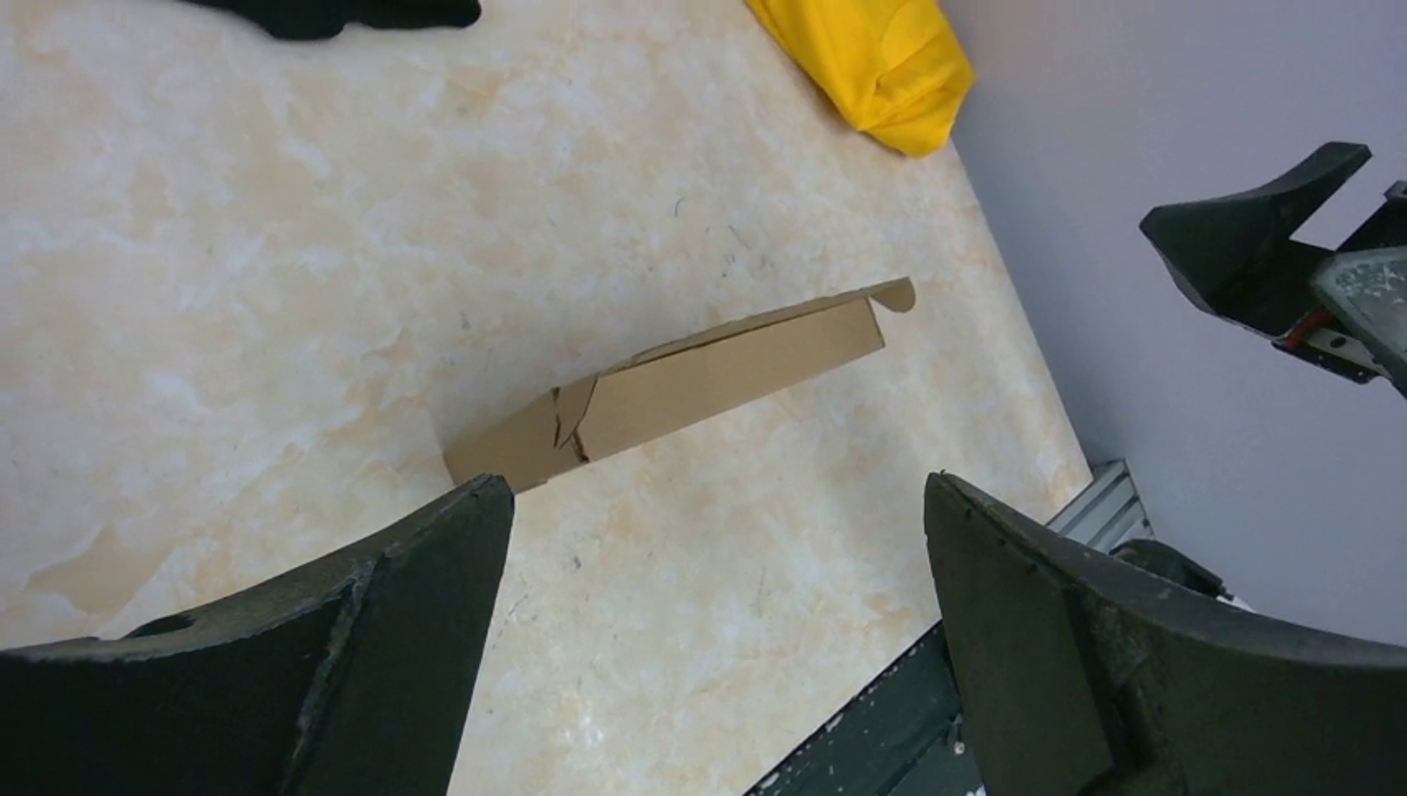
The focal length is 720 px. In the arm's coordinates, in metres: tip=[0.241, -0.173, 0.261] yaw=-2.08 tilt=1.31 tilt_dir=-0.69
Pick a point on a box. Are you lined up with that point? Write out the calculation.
Box: pixel (696, 377)
Spot straight below the gripper: (423, 601)
Gap right in the image ≈ 0.066 m
Gap up in the image ≈ 0.084 m
Image right, in the arm's axes = (cos(yaw), sin(yaw)) = (cos(-2.08), sin(-2.08)) = (-0.487, -0.873)
Image up, in the arm's axes = (-sin(yaw), cos(yaw)) = (0.873, -0.487)
Move = gap right × image right + gap up × image up = 0.066 × (-0.487, -0.873) + 0.084 × (0.873, -0.487) = (0.041, -0.099) m
New position = tip + move = (0.241, -0.173) + (0.041, -0.099) = (0.282, -0.272) m
Length of the move = √(0.041² + (-0.099)²) = 0.107 m
Lined up (within 0.02 m)? 0.107 ≥ 0.02, so no
